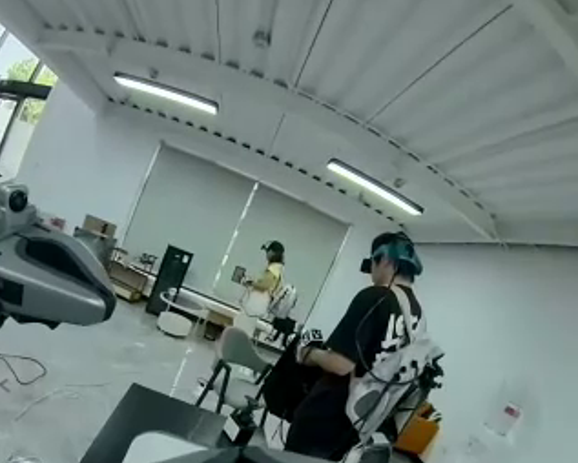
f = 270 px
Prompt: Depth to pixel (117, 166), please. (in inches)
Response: 182.7in

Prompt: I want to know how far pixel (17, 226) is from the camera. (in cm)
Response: 19.0cm

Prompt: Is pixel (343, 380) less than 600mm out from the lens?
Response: no

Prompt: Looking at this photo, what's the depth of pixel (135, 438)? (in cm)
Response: 52.0cm

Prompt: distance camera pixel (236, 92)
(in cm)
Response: 284.6cm

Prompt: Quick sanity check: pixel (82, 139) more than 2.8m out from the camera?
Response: yes

